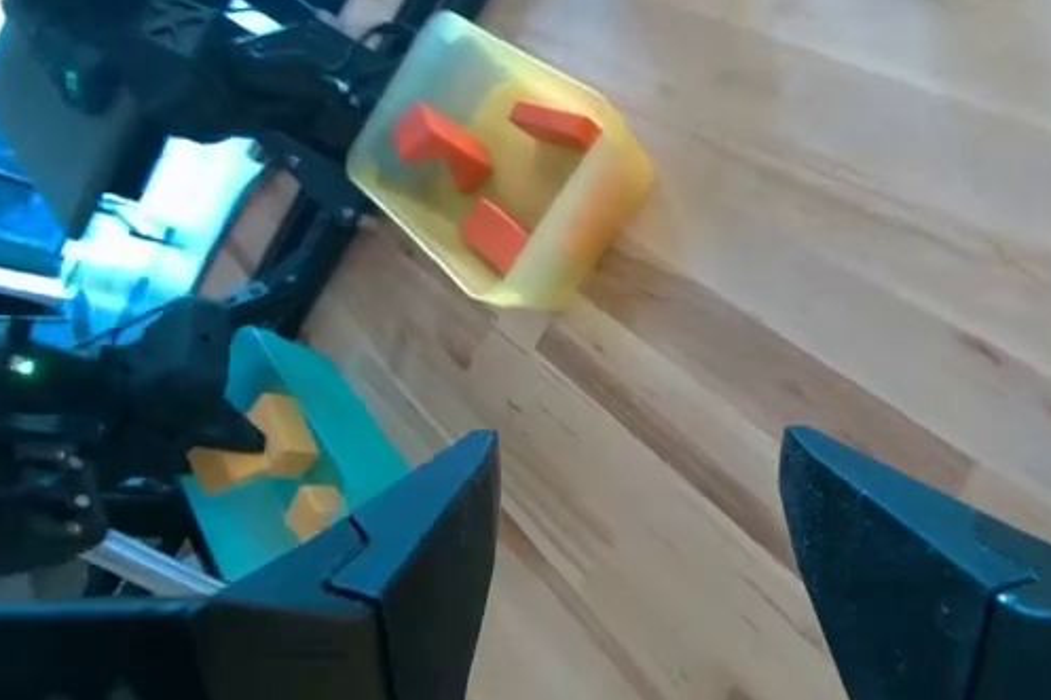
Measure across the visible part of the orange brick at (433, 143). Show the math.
True size ≈ 6.9 cm
Opposite edges: (398, 121), (487, 177)
Size in pixels = √((487 - 398)² + (177 - 121)²) = 105 px
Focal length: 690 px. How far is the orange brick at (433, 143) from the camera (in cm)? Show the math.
Distance from the camera = focal length × true size / size in pixels = 690 × 6.9 / 105 = 45.3 cm
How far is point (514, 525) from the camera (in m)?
0.406
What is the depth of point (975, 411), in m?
0.286
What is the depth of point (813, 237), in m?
0.341
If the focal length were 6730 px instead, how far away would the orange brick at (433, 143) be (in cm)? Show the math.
Distance from the camera = focal length × true size / size in pixels = 6730 × 6.9 / 105 = 442.3 cm
